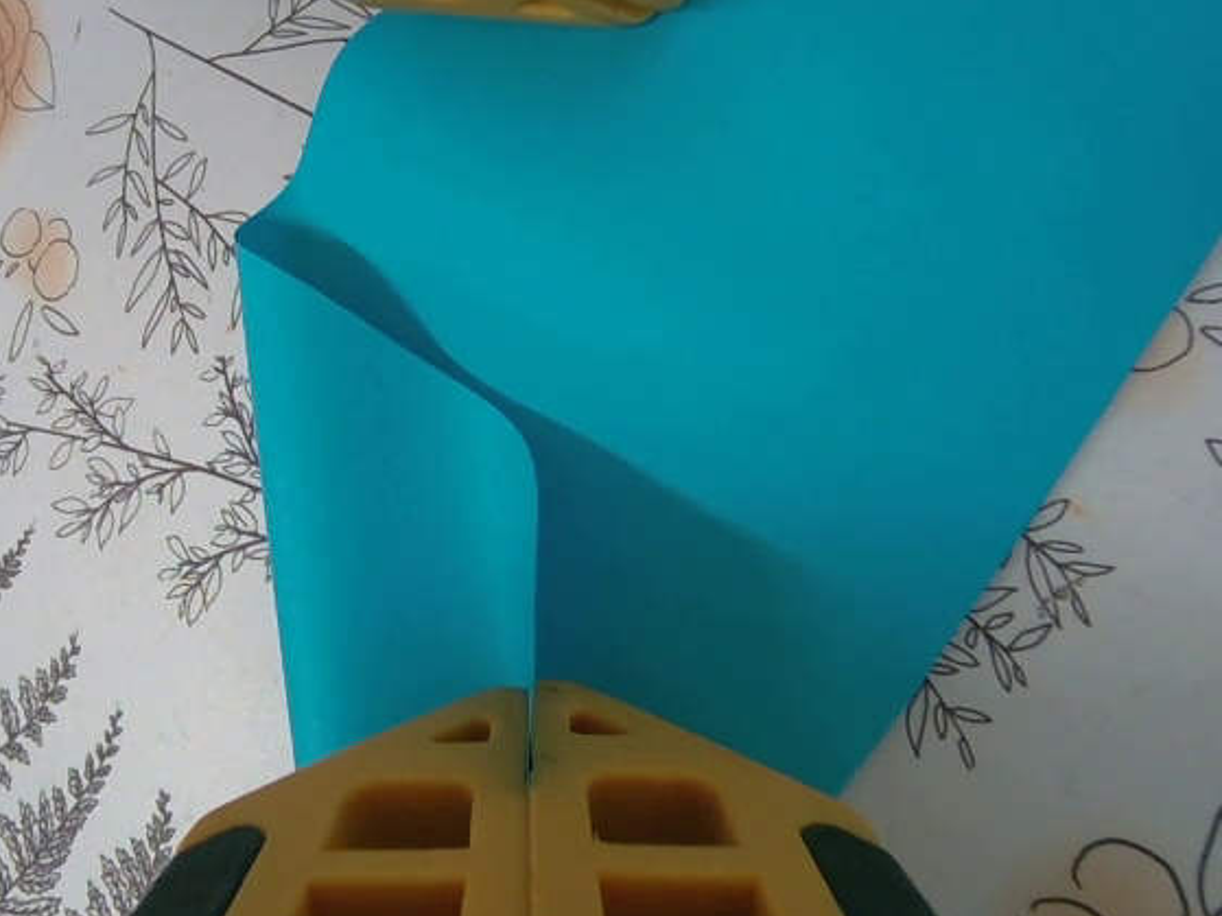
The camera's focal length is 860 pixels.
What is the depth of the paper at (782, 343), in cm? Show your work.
Physical span ≈ 10.2 cm
Edge pixels: (250, 343), (1146, 343)
Span in the image = 1146 - 250 = 896 px
Distance from the camera = focal length · physical span / span in the image = 860 · 10.2 / 896 = 9.8 cm
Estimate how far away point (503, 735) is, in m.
0.08
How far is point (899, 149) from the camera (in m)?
0.09
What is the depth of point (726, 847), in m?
0.06
